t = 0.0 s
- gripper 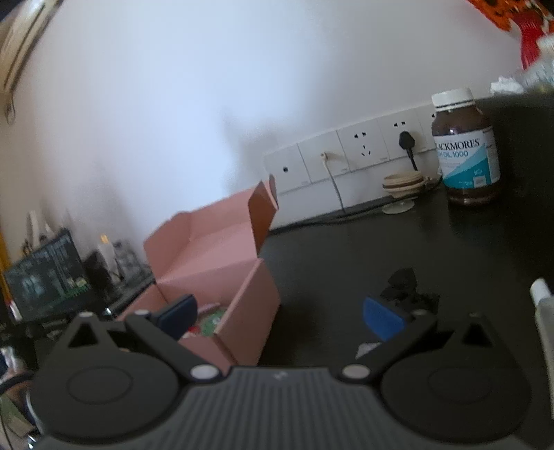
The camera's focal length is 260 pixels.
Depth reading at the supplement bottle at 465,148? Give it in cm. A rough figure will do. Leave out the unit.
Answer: 25
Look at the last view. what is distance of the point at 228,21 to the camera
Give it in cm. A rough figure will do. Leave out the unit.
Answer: 41
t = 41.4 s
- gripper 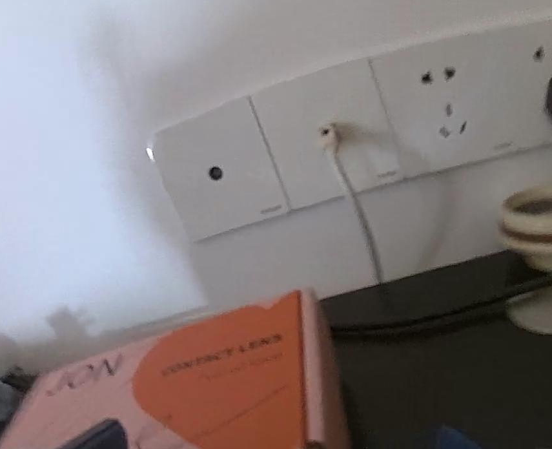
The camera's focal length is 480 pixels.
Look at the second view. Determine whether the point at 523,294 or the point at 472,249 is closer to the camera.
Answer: point at 523,294
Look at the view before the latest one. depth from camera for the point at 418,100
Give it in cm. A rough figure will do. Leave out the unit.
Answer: 39
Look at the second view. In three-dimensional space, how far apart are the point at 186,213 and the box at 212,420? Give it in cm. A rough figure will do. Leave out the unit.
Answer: 22
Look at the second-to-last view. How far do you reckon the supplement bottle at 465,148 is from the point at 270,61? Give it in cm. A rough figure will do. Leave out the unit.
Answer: 40
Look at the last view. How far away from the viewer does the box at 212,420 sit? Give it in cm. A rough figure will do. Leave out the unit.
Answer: 17
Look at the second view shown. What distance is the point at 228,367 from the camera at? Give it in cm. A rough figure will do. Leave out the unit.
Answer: 20
